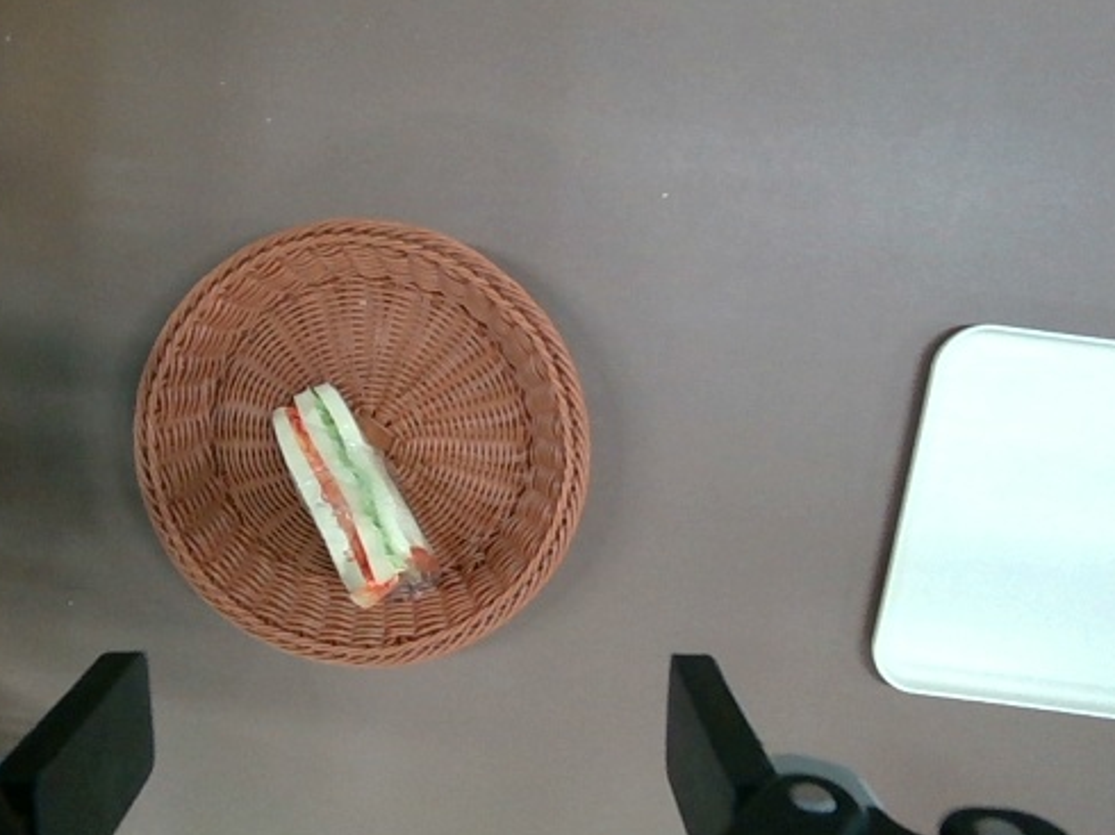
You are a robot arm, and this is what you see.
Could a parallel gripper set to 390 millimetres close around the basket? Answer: Yes
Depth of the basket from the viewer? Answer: 600 millimetres
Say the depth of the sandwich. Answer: 533 millimetres
